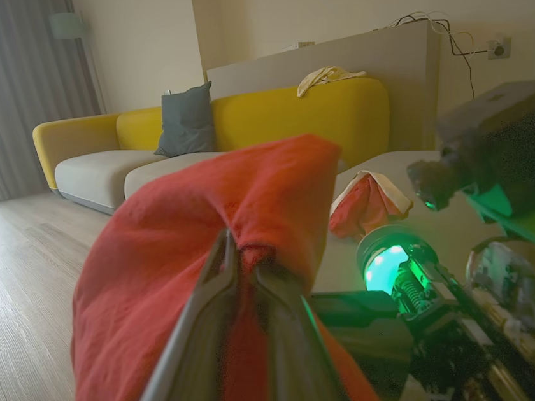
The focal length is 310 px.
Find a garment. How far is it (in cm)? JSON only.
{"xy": [328, 74], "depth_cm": 147.9}
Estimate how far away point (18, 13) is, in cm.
283.4
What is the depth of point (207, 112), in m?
1.89
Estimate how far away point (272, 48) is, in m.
2.09
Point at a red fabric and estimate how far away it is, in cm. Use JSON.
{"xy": [365, 209], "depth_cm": 54.3}
